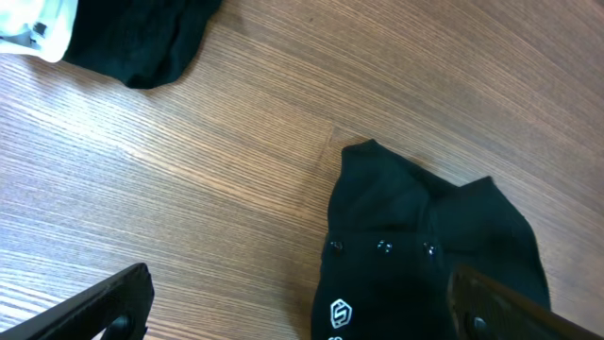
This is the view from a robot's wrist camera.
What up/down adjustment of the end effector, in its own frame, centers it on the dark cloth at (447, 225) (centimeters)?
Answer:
9.4cm down
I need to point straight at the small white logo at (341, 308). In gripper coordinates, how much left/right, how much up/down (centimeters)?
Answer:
3.2cm right / 13.9cm down
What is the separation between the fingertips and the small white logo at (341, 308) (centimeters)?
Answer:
about 17.7cm
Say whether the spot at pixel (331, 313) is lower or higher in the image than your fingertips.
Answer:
lower
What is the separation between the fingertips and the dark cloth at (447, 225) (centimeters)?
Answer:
about 22.6cm
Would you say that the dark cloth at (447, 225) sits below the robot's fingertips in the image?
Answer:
no
